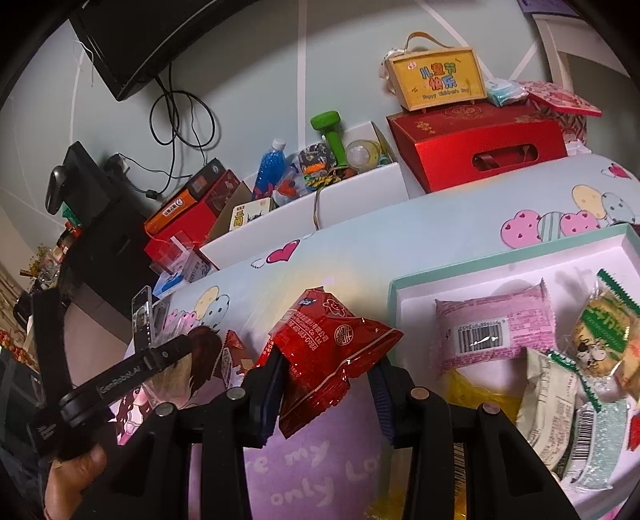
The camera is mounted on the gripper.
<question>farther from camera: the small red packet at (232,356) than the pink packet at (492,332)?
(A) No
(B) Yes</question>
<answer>B</answer>
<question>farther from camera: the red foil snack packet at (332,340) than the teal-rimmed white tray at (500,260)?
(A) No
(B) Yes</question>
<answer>A</answer>
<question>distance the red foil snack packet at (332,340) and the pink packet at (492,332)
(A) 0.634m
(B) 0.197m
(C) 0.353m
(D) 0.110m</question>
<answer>D</answer>
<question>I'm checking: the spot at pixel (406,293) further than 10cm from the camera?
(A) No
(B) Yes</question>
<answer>B</answer>
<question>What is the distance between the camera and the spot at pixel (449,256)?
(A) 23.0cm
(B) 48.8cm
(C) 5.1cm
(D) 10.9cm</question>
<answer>A</answer>
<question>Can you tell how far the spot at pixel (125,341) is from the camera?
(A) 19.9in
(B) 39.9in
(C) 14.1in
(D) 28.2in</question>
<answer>D</answer>
